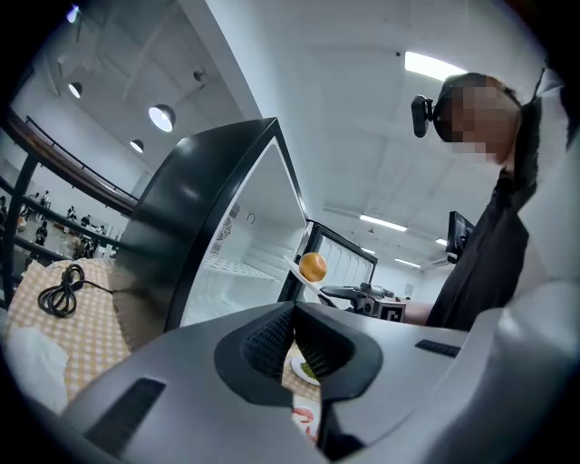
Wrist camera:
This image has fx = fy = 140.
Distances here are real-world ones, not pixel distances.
Judging from the image, how far is the point at (195, 228) from the point at (265, 111)?
Approximately 151 centimetres.
How far back from the lens is the point at (265, 111)?
Approximately 107 centimetres.
depth from camera for the point at (349, 122)
Approximately 204 centimetres.
